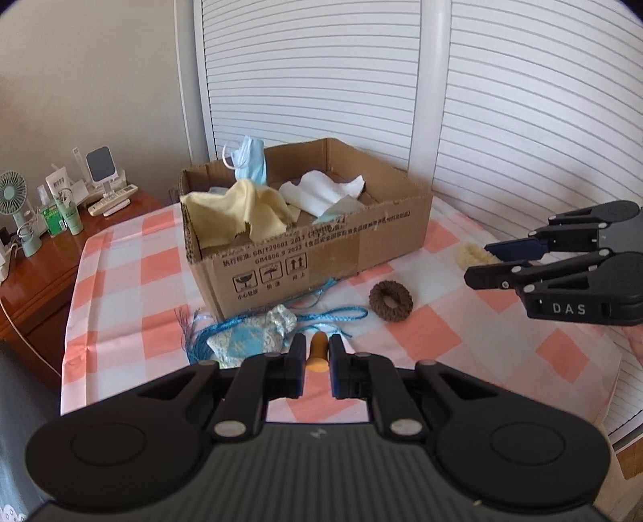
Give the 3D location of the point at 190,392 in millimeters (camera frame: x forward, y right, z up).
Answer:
(72, -35, -33)

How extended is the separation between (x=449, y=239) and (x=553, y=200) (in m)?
0.221

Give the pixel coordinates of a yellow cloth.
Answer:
[241,217]

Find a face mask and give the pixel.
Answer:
(251, 165)

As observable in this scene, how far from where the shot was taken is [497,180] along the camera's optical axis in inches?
16.47

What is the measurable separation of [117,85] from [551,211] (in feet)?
3.677

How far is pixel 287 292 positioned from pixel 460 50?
0.446 metres

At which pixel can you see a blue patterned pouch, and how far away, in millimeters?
(249,339), 238 millimeters

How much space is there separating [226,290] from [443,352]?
199mm

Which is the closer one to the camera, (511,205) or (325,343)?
(325,343)

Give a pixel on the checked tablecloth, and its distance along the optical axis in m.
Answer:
(133, 281), 0.319 m

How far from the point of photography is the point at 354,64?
1.628 feet

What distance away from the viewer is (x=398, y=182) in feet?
1.146

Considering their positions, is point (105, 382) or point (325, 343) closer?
point (325, 343)

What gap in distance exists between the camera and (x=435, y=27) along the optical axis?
0.329 meters

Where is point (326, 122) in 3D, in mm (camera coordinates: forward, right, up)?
(625, 18, 338)

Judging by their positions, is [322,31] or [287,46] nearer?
[322,31]

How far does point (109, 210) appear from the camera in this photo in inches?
22.45

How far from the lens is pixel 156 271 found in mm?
335

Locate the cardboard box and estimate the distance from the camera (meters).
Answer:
(322,257), 0.280 meters

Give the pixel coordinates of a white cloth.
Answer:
(322, 193)

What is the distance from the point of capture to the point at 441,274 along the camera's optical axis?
32.0 centimetres

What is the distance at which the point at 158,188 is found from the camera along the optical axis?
3.027ft
